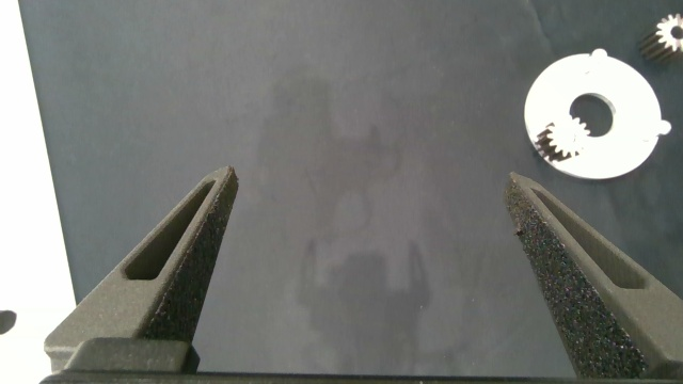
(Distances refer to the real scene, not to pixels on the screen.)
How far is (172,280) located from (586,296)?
9.5cm

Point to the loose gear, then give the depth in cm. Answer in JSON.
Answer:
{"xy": [666, 38], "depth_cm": 36.6}

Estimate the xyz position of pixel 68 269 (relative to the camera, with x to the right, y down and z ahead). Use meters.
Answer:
(-0.296, 0.085, 0.373)

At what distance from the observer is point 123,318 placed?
0.220 ft

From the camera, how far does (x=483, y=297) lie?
357 mm

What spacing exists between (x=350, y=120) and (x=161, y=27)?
254 mm

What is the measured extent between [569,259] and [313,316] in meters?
0.309

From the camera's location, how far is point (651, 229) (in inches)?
14.20

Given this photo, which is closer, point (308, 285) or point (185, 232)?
point (185, 232)

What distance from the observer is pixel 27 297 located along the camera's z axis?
370 millimetres

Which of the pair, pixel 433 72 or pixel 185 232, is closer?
pixel 185 232

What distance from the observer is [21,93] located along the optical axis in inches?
15.89

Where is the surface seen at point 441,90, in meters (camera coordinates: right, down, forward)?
(0.112, -0.114, 0.388)

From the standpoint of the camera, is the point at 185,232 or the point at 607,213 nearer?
the point at 185,232

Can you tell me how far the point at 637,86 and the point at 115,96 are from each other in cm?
58.8

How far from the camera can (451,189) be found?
0.374 meters

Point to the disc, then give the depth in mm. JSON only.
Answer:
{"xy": [630, 117], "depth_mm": 372}

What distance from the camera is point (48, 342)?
0.207 ft

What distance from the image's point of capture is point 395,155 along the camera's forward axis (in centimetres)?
38.1
